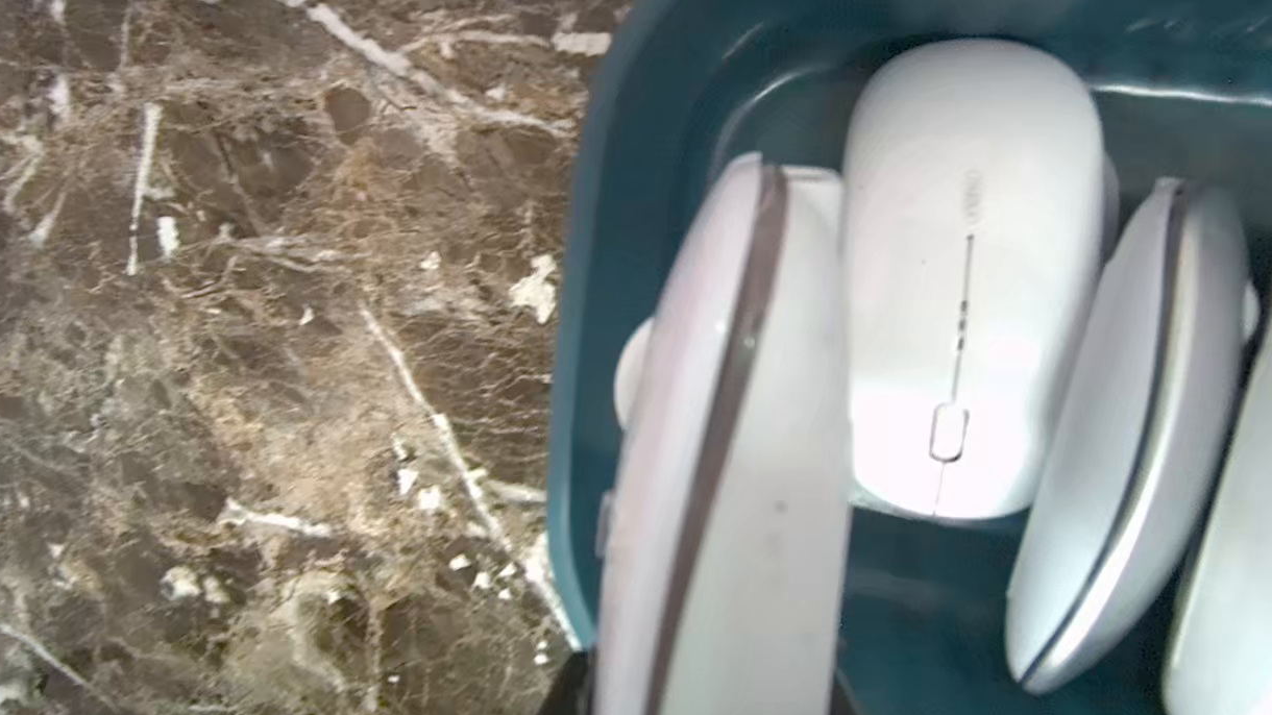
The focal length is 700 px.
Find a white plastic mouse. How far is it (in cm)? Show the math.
Location: (1149, 407)
Edges: (1067, 681), (1214, 188)
Size in the image = √((1214 − 1067)² + (681 − 188)²) = 514 px
Actual size ≈ 10.1 cm
Depth = focal length × actual size / size in the image = 700 × 10.1 / 514 = 13.8 cm
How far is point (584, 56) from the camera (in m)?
0.203
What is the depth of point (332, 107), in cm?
22.1
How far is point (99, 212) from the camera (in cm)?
24.4
